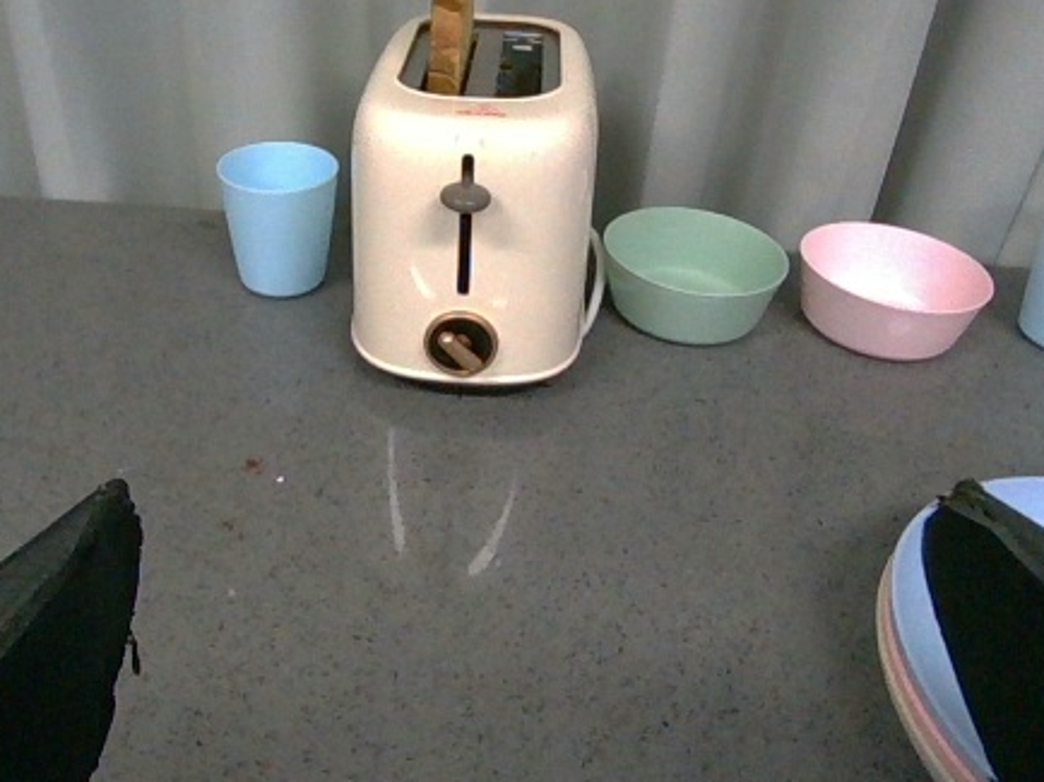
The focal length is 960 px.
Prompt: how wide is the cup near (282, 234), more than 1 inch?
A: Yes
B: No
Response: A

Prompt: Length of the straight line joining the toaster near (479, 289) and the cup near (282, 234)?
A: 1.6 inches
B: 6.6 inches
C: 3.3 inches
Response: B

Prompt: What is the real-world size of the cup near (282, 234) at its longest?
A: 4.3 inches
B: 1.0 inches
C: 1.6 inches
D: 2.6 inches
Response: A

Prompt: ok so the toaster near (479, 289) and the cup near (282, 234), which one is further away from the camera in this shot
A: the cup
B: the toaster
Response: A

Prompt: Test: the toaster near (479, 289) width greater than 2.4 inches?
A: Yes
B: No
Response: A

